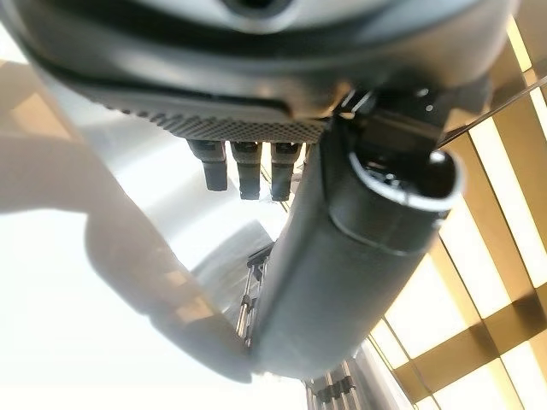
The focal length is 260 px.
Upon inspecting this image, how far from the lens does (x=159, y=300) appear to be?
68 mm

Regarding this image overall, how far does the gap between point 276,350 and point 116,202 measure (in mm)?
69

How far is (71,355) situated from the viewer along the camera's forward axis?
70mm

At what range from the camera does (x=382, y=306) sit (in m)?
0.071

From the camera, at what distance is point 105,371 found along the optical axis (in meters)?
0.080

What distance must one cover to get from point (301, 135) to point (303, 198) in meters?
0.024

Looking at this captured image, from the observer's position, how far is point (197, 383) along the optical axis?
0.276 feet

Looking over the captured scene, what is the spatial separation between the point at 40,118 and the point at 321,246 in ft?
0.387

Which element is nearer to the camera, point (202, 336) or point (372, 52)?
point (372, 52)

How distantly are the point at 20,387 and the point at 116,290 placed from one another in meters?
0.041

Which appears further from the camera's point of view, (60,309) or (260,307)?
(260,307)

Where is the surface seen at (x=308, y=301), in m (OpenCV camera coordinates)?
(0.006, 0.024, 0.074)

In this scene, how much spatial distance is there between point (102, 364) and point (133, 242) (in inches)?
1.75

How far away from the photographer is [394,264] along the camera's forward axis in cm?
5.9

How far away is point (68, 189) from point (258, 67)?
0.181 feet

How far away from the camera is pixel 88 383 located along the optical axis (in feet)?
0.254

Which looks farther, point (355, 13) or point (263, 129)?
point (263, 129)

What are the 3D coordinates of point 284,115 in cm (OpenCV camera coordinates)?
(0.0, -2.3, 6.1)

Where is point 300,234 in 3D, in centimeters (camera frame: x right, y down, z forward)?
(0.4, 0.5, 6.5)

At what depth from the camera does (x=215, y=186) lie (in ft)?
0.615

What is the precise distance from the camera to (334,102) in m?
0.055
